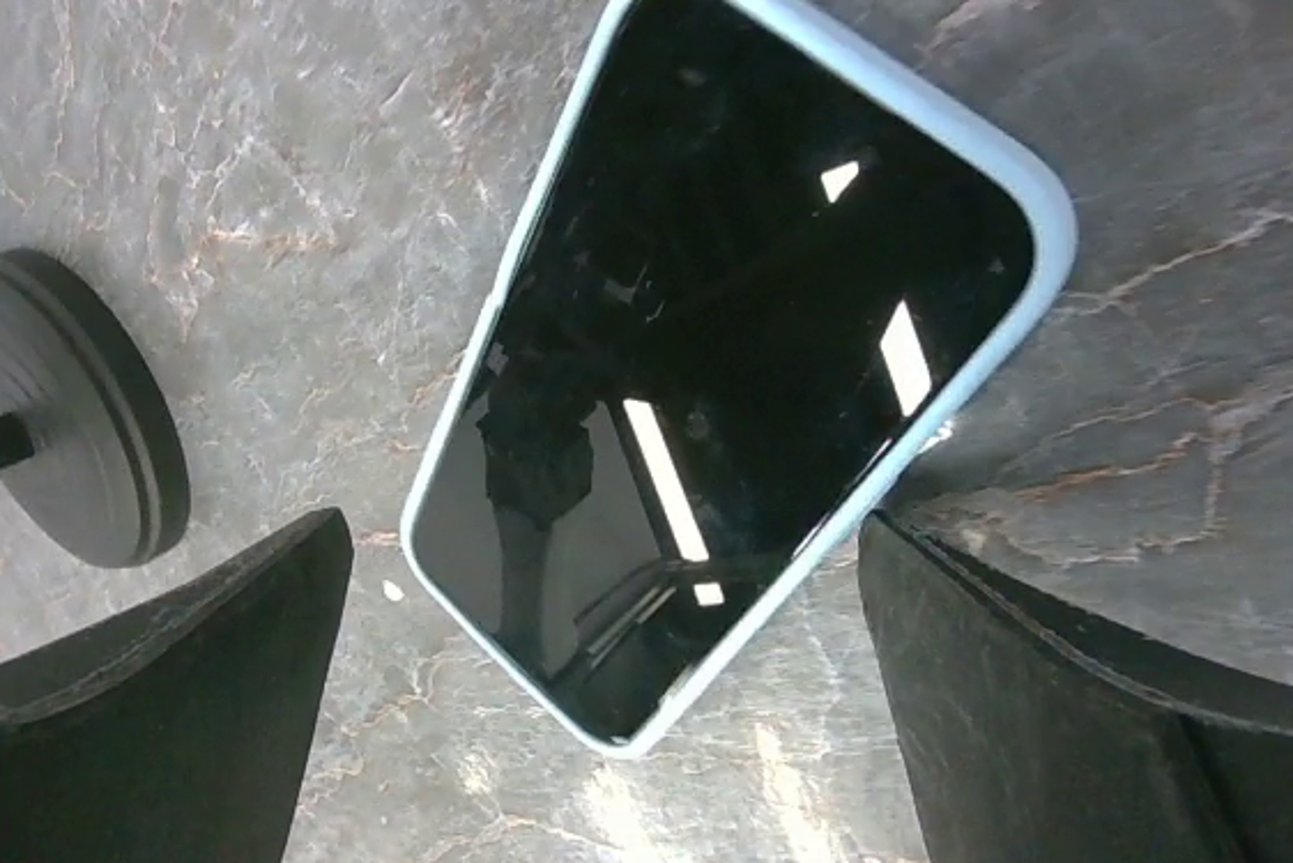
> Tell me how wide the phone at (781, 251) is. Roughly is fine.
8 centimetres.
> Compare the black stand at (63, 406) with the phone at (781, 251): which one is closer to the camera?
The phone.
